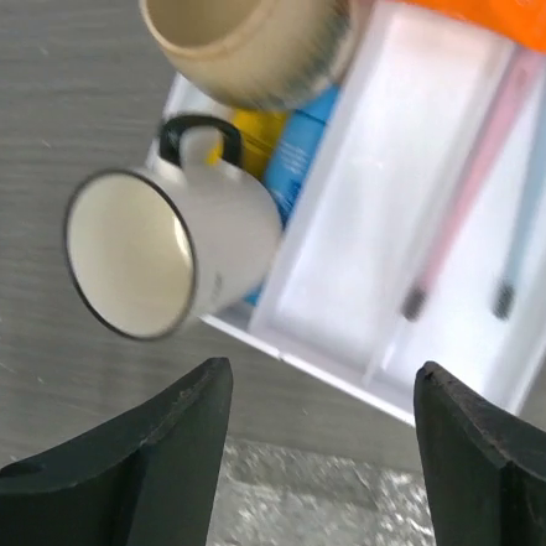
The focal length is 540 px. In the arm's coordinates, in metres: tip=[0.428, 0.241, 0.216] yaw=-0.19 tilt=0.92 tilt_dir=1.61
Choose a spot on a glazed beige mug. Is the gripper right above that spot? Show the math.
Glazed beige mug: pixel (260, 50)
Spot straight below the gripper: (412, 335)
Error right in the image ≈ -0.052 m
Error up in the image ≈ 0.134 m
Image right, in the arm's axes = (cos(yaw), sin(yaw)) = (cos(-0.19), sin(-0.19)) = (0.982, -0.189)
Image up, in the arm's axes = (-sin(yaw), cos(yaw)) = (0.189, 0.982)
Move = error right × image right + error up × image up = -0.052 × (0.982, -0.189) + 0.134 × (0.189, 0.982) = (-0.026, 0.141) m
Goal = tip + move = (0.428, 0.241) + (-0.026, 0.141) = (0.402, 0.382) m
Length of the move = √((-0.026)² + 0.141²) = 0.143 m
Lined up (within 0.02 m)? 0.143 ≥ 0.02, so no
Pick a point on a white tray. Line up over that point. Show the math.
White tray: pixel (326, 322)
Spot straight below the gripper: (412, 335)
Error right in the image ≈ -0.057 m
Error up in the image ≈ 0.007 m
Image right, in the arm's axes = (cos(yaw), sin(yaw)) = (cos(-0.19), sin(-0.19)) = (0.982, -0.189)
Image up, in the arm's axes = (-sin(yaw), cos(yaw)) = (0.189, 0.982)
Move = error right × image right + error up × image up = -0.057 × (0.982, -0.189) + 0.007 × (0.189, 0.982) = (-0.055, 0.018) m
Goal = tip + move = (0.428, 0.241) + (-0.055, 0.018) = (0.373, 0.259) m
Length of the move = √((-0.055)² + 0.018²) = 0.058 m
Lined up before moving (within 0.02 m)? 0.058 ≥ 0.02, so no
